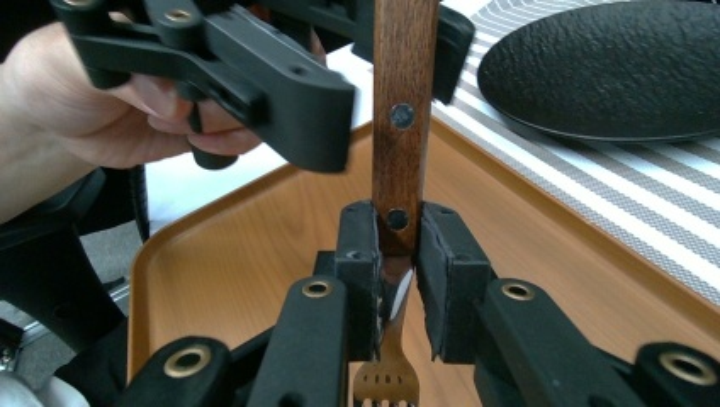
Query: Depth reading at pixel (196, 206)? Report lengths in mm. A rough figure will do. Number only.
Result: 335
Query: Depth reading at the tines located at (382, 377)? Report lengths in mm. A rough figure will do. Number only.
Result: 100
Query: Depth reading at pixel (503, 175)? Report lengths in mm. A rough figure will do. Number only.
Result: 254
Query: Depth reading at pixel (377, 109)? Report lengths in mm. A rough figure will do. Number only.
Result: 78
Query: Depth reading at pixel (561, 258)? Report lengths in mm. A rough figure will do. Number only.
Result: 205
Query: Depth reading at pixel (406, 192)? Report lengths in mm. A rough figure will do. Number only.
Result: 83
Query: Checking: how far is the tines located at (382, 377) from pixel (697, 161)? Report lengths in mm. A rough figure will do. Number only.
Result: 256
Query: In this picture, how far from the camera is pixel (170, 285)? Report lengths in mm. A rough figure will do. Number only.
Result: 269
